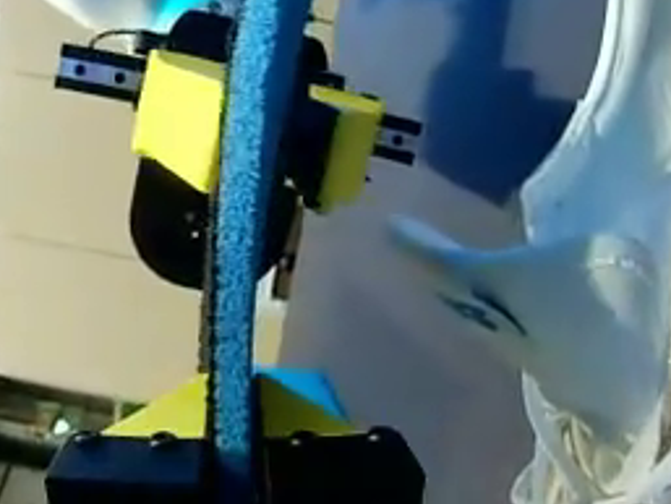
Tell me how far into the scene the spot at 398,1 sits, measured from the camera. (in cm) Estimated at 63.1 centimetres.
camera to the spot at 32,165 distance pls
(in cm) That's 209.9 centimetres.
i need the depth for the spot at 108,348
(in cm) 254.7 centimetres.
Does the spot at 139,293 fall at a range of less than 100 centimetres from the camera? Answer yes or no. No.
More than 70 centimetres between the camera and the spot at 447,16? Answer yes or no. No.
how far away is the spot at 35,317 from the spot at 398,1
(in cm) 243.3 centimetres
